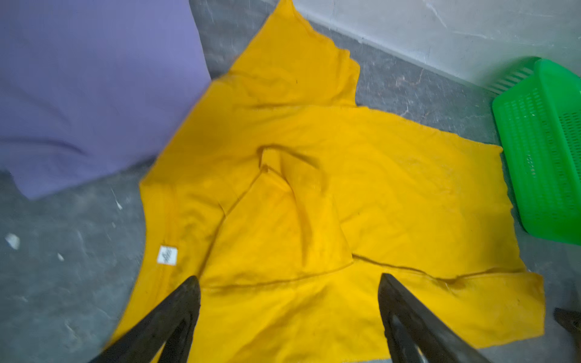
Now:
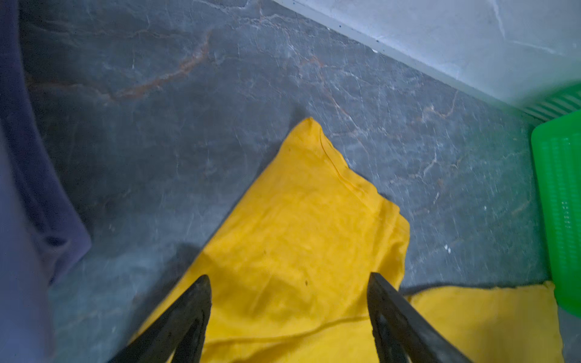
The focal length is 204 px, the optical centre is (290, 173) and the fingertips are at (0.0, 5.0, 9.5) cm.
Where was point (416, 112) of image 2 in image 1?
[391, 79]
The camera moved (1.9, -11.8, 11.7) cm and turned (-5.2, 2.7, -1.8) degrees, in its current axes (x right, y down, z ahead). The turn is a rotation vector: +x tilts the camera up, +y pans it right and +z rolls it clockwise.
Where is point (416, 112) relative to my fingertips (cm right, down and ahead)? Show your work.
In image 1: (391, 79)
Lens distortion: small, but non-square pixels can throw off triangulation
Depth by eye ≈ 24.8 cm
Right of the camera ≈ 15.4 cm
Down from the camera ≈ -7.0 cm
From the fingertips = (right, down, depth) - fingertips = (15.4, -7.0, 24.8) - (0.0, 5.0, 9.5) = (15.4, -12.0, 15.3) cm
Between the fingers? no
